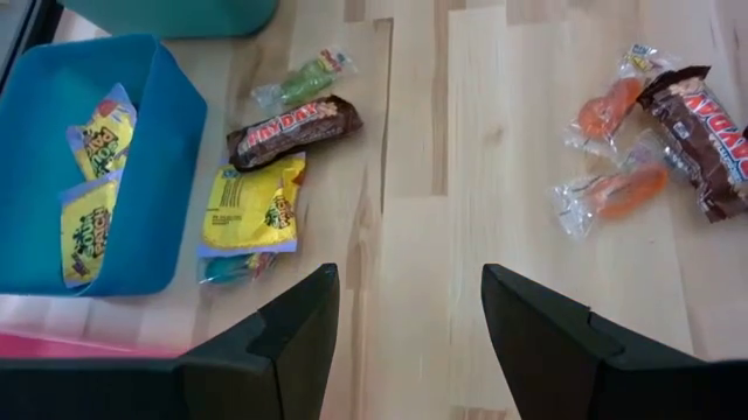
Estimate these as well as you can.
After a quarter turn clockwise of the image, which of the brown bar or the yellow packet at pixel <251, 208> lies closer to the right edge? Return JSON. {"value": "the brown bar"}
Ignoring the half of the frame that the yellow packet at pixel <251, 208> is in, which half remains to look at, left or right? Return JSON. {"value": "right"}
